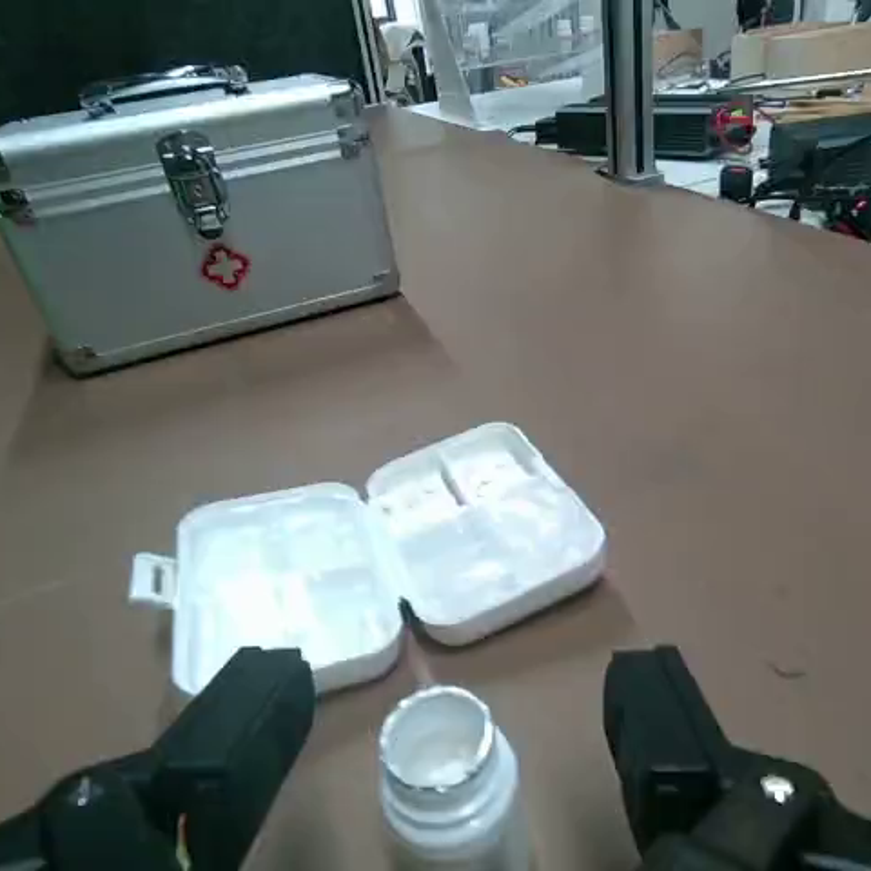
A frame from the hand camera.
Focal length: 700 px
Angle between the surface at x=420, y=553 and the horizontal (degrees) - 6°
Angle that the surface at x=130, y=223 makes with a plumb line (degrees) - 0°
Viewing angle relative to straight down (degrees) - 59°
